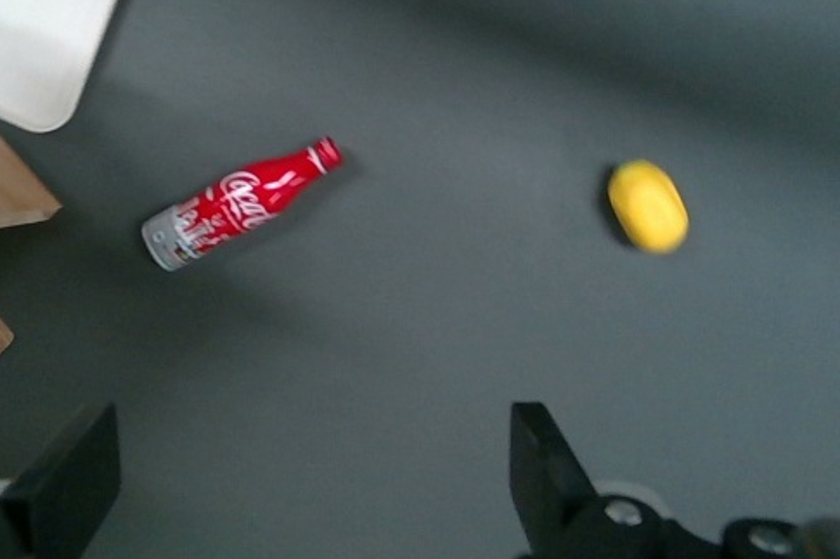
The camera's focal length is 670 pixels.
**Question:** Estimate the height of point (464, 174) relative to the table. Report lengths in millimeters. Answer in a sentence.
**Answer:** Its height is 0 mm.

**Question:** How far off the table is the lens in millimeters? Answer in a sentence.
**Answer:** The camera is at 637 mm.

